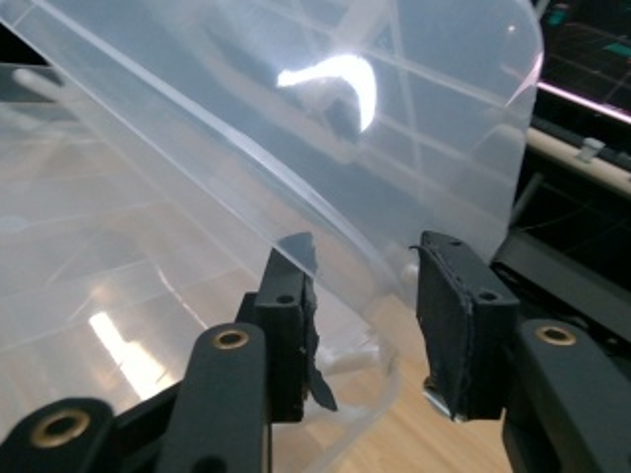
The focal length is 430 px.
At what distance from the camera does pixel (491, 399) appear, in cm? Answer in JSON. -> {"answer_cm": 7.6}
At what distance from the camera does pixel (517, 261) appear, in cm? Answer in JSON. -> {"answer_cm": 157.4}
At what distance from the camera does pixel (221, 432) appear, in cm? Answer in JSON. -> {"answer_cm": 5.1}
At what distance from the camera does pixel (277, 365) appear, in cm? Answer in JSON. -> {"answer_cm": 7.7}
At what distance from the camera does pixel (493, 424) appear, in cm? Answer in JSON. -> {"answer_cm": 35.3}
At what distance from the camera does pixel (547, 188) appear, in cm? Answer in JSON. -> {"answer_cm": 163.7}
